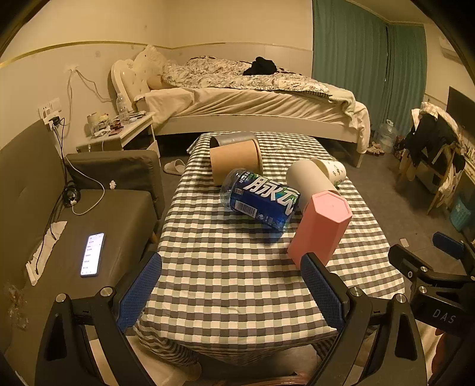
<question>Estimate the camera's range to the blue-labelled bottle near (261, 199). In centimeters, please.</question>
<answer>24.5 cm</answer>
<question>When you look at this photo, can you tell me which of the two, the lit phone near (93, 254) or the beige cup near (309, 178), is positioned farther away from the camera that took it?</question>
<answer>the lit phone</answer>
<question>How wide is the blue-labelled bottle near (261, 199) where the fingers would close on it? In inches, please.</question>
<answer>2.4 in</answer>
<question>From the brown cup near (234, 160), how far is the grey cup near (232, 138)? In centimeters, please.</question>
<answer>9.9 cm</answer>
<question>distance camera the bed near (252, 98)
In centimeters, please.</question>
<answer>114.9 cm</answer>
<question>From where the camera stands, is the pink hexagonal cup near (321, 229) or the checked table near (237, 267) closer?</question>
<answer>the pink hexagonal cup</answer>
